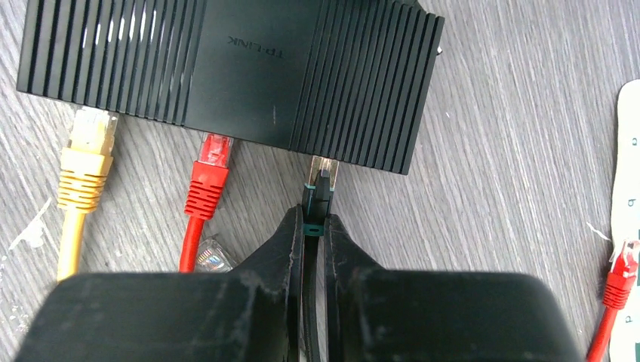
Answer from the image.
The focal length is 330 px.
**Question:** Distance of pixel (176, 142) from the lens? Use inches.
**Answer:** ~5.4 inches

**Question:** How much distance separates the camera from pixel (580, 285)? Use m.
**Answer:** ~0.197 metres

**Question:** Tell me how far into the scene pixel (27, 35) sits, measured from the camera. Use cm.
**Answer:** ~10.2 centimetres

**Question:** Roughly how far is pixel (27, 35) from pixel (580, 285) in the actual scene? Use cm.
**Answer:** ~28.9 centimetres

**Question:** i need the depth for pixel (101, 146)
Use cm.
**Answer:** ~11.9 centimetres

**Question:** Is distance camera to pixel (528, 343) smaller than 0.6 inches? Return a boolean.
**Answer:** false

